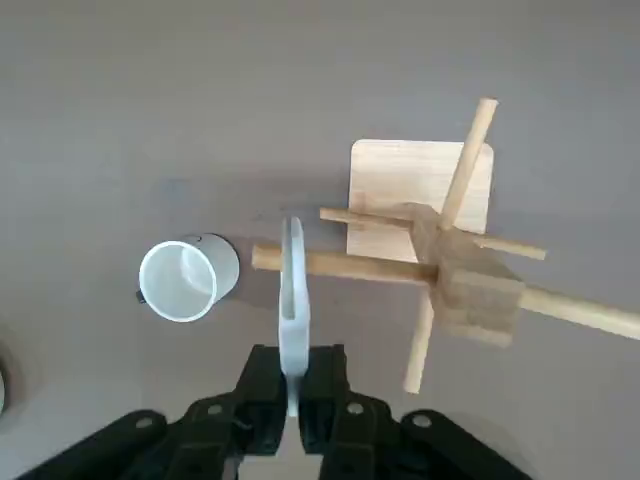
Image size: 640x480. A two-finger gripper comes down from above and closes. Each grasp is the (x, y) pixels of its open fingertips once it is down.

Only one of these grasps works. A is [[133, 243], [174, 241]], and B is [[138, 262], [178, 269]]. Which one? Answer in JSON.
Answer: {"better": "B", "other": "finger_hits_object"}

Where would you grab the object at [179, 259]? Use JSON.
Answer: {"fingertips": [[206, 277], [244, 284]]}

